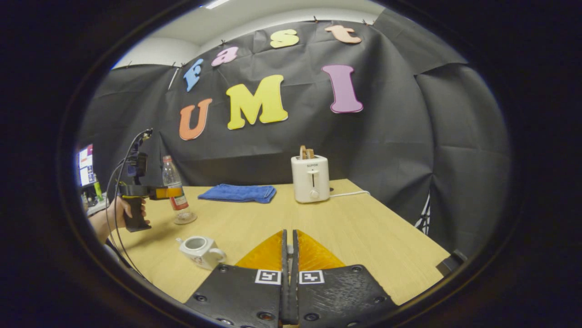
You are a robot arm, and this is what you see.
**Question:** Which is further off, point x=348, y=93 or the open teapot?
**Answer:** point x=348, y=93

**Question:** Give a pixel on the table, and its distance along the optical axis in mm.
**Answer:** x=364, y=246, 216 mm

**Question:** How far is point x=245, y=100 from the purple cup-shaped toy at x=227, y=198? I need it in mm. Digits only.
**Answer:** not in this picture

